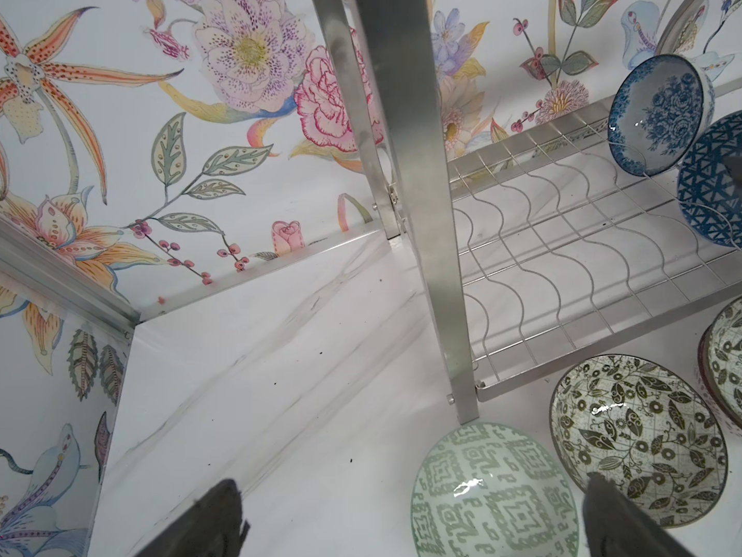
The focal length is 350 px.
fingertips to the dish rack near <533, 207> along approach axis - 36 cm.
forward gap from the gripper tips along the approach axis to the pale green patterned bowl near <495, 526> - 12 cm.
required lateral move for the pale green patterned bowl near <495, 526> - Right.
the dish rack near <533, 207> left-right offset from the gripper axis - 15 cm to the right.
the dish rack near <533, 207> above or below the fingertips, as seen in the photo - Above.
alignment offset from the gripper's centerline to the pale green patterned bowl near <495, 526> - 7 cm to the right, 20 cm down.
